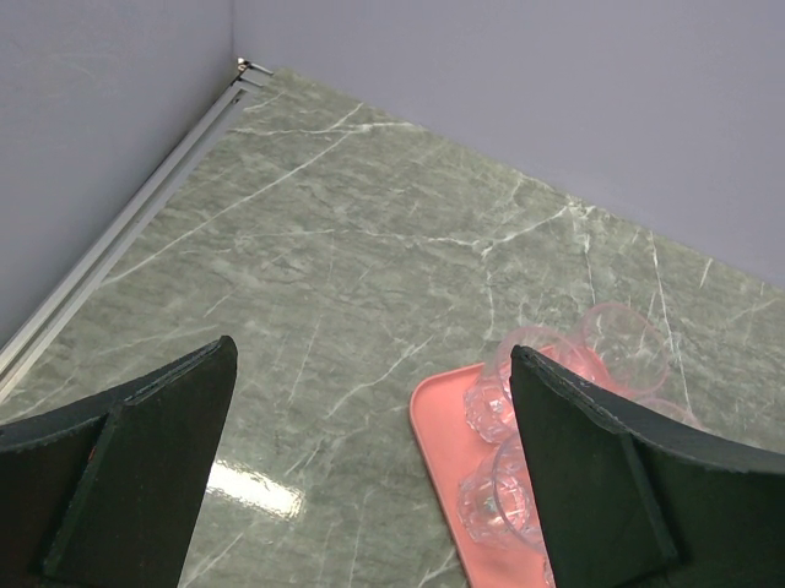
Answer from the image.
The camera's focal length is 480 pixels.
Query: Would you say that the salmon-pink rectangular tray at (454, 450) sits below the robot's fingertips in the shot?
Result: Yes.
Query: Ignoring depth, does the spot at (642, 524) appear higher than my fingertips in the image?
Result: No.
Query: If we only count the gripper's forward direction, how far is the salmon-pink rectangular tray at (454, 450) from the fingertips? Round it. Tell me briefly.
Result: Around 8 cm forward.
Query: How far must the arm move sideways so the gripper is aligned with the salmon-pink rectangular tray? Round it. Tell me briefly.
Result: Looks like 6 cm right.
